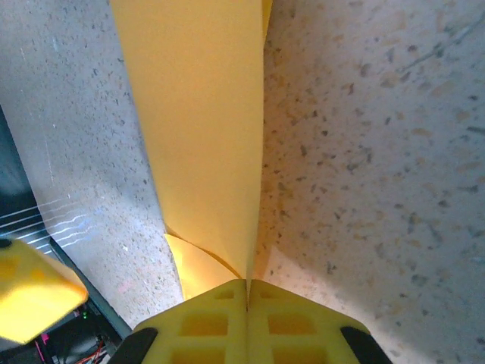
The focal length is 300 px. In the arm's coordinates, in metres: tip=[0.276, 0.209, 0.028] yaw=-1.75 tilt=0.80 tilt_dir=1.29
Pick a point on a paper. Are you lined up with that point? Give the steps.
Paper: at (192, 53)
Going straight down, the gripper lands at: (289, 265)
Offset right in the image ≈ -0.041 m
Offset up in the image ≈ 0.071 m
Image right, in the arm's axes = (cos(yaw), sin(yaw)) = (cos(-1.75), sin(-1.75)) = (-0.178, -0.984)
Image up, in the arm's axes = (-sin(yaw), cos(yaw)) = (0.984, -0.178)
Move = offset right * image right + offset up * image up = -0.041 * (-0.178, -0.984) + 0.071 * (0.984, -0.178) = (0.077, 0.028) m
Target = tip + move = (0.276, 0.209) + (0.077, 0.028) = (0.353, 0.237) m
Length of the move = sqrt(0.077^2 + 0.028^2) = 0.082 m
Lined up (within 0.02 m)? 0.082 >= 0.02, so no
